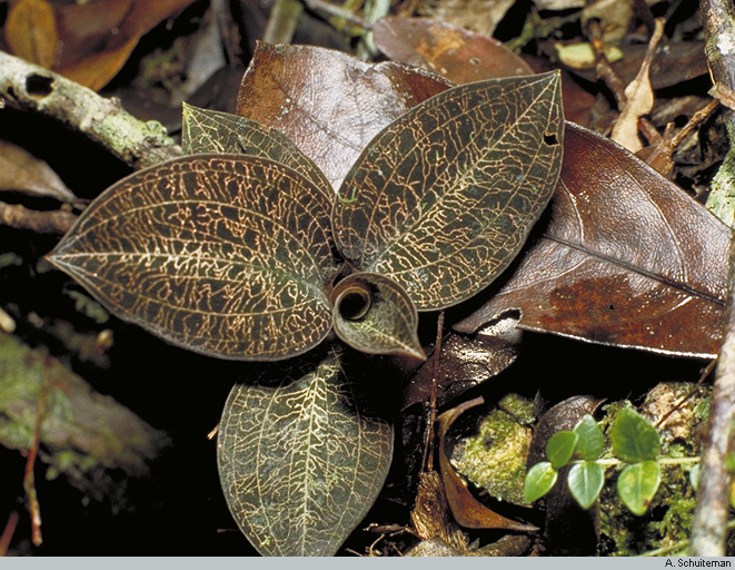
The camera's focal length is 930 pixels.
Please work out how wide the decaying leaf fragment @ <619, 259> is. Answer in mm. Reply in plain English. -> Roughly 38 mm.
Any idea how wide the twig @ <32, 462> is in mm? Reply in plain English. -> I'd put it at 2 mm.
Longest side of the small plant with round green leaves — how long in mm? Reply in plain English. -> Looks like 29 mm.
What is the direct line distance between the decaying leaf fragment @ <619, 259> and the dark green leaf with golden veins @ <211, 255> in mm? Reply in plain English. -> About 77 mm.
